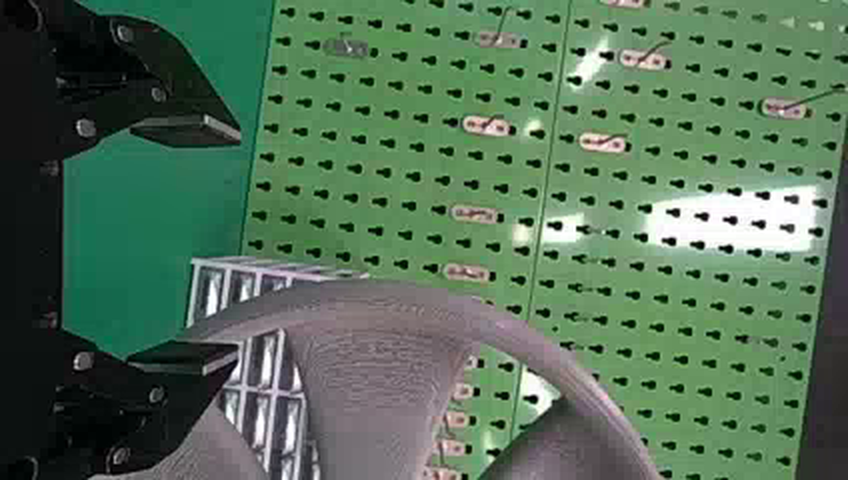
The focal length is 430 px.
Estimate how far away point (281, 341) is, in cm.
55.0
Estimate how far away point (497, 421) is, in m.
0.654
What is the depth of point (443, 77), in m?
0.636
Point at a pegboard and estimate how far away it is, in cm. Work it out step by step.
Position in the image: (649, 249)
Endpoints: (255, 174), (824, 248)
Size in pixels = √((824 - 255)² + (248 - 174)²) = 574 px
True size ≈ 85.1 cm
Distance = focal length · true size / size in pixels = 430 · 85.1 / 574 = 63.8 cm
